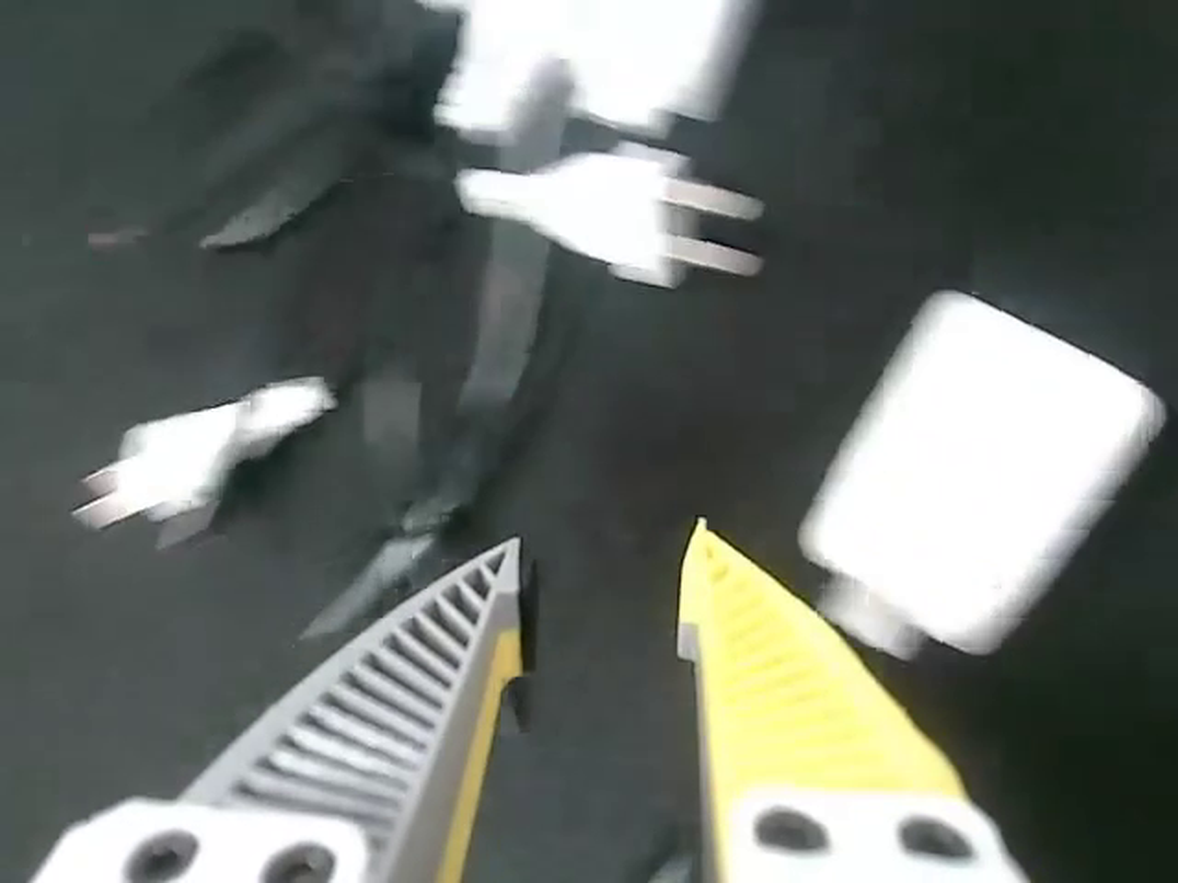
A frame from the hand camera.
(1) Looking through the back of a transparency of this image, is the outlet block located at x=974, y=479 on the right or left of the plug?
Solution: left
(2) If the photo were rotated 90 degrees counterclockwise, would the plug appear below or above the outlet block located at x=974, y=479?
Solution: below
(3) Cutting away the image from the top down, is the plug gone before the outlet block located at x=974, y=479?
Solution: yes
